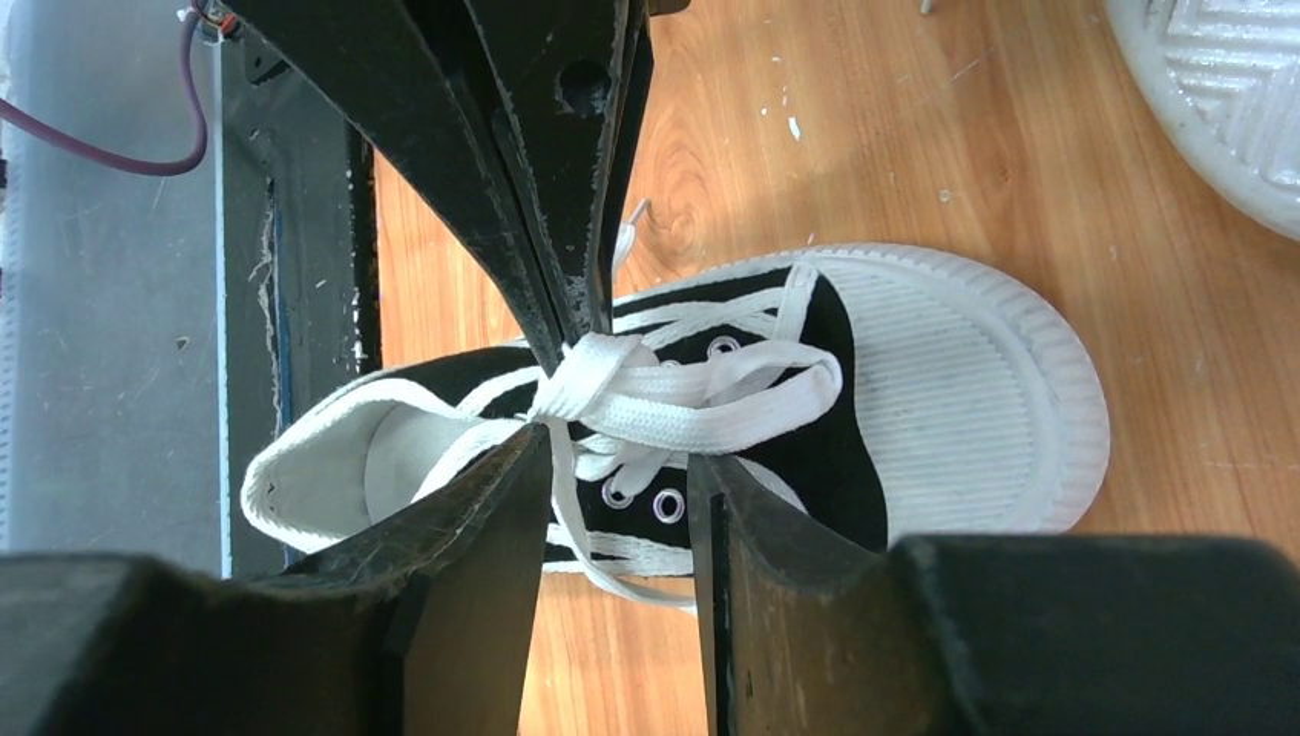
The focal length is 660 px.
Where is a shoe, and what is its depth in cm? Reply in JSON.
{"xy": [868, 367], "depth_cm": 15.6}
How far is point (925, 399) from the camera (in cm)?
14.9
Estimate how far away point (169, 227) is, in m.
0.440
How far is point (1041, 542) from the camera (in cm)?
3.4
